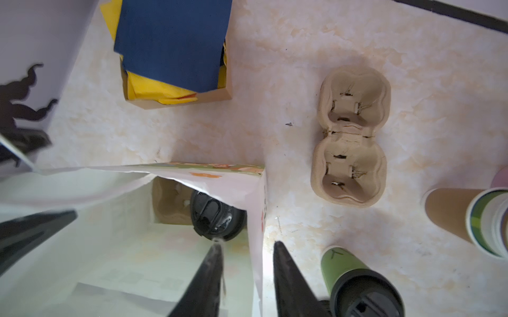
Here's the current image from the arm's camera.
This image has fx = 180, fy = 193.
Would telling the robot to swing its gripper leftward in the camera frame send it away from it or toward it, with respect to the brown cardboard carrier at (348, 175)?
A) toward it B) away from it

B) away from it

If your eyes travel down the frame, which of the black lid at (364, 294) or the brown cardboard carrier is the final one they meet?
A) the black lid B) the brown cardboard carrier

A) the black lid

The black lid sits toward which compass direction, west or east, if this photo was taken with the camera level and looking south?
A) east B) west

B) west

